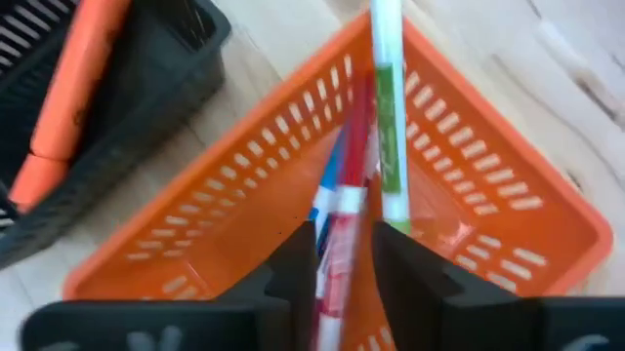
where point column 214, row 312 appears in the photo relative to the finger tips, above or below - below
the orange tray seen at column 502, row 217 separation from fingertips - 80 mm
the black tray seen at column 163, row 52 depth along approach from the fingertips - 87 mm
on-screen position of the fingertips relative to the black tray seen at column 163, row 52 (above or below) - below
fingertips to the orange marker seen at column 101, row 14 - 161 mm
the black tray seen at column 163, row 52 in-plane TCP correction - left: 92 mm, then up: 59 mm
